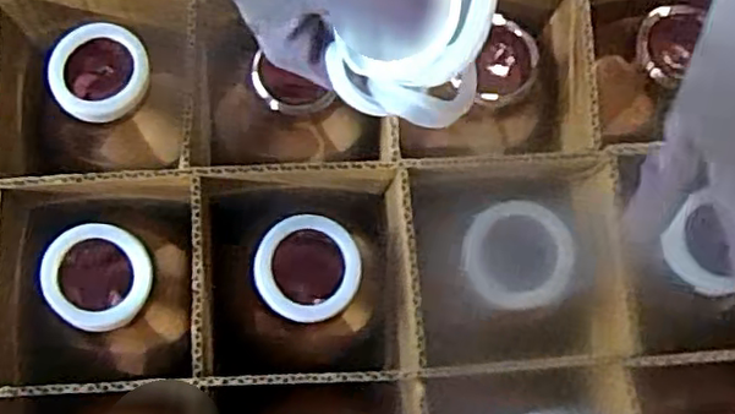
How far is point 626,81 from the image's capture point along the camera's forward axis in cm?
47.5

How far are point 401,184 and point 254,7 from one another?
0.130m

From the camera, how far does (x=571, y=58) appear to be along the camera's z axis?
47.7 centimetres

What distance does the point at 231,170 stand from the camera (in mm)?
406

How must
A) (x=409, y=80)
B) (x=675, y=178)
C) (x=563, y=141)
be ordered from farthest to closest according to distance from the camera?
(x=563, y=141) → (x=675, y=178) → (x=409, y=80)

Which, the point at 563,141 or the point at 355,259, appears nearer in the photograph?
the point at 355,259

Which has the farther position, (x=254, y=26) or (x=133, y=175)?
(x=133, y=175)

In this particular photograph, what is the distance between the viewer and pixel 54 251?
38.4 cm

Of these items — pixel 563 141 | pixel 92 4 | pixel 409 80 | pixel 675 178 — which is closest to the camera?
pixel 409 80

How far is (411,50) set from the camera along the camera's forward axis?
328mm

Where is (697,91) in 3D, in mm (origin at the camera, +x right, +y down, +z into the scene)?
(146, -51, 363)

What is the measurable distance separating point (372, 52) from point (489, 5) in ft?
0.170

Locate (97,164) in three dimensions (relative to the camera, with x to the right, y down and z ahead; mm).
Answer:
(-171, -27, 453)

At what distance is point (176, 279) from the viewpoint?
44.6cm

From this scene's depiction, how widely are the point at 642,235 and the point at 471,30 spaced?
0.159m

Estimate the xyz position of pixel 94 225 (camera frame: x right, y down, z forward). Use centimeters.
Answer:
(-14.7, 1.0, 38.5)

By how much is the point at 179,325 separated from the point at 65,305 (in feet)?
0.273

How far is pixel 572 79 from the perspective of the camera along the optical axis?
475 mm

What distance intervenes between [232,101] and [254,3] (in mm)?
143

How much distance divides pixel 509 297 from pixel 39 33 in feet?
1.056

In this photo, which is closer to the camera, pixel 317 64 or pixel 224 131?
pixel 317 64

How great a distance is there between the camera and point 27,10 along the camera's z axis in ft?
1.447

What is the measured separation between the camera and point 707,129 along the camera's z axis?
362 millimetres
